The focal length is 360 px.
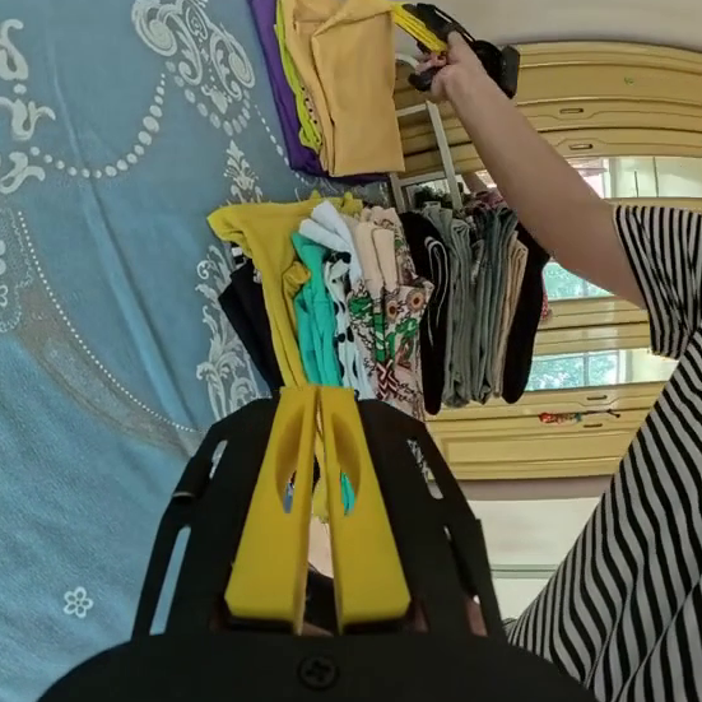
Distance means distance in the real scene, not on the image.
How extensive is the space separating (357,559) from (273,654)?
0.027m

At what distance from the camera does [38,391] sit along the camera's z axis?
0.155 meters

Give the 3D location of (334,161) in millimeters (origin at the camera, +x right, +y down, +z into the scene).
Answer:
(-17, -245, 431)

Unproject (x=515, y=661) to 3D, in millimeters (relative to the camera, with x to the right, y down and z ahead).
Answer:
(30, 51, 42)

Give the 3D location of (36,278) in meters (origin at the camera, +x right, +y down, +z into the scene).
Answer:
(-0.181, -0.050, 0.157)

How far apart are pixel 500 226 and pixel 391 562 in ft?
1.725

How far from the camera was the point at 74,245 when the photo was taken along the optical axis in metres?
0.181

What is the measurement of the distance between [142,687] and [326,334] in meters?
0.306

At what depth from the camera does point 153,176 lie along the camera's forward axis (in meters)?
0.240

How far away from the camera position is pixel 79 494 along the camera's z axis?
16.8 centimetres

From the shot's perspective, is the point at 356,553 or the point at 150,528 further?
the point at 150,528

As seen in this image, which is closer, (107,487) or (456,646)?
(456,646)

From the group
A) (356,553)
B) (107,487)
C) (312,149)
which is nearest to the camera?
(356,553)

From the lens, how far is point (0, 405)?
0.132 meters

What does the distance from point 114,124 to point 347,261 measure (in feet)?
0.718

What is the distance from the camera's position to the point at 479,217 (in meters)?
0.511

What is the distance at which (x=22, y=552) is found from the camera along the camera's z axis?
0.406ft

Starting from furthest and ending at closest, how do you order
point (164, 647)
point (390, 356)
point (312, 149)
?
point (312, 149) > point (390, 356) > point (164, 647)

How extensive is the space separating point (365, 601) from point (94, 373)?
216 millimetres

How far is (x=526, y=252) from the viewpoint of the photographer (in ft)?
1.653

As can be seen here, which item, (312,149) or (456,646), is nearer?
(456,646)

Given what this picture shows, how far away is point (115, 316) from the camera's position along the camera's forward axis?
20.9 cm

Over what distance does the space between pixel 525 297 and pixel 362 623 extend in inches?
22.74
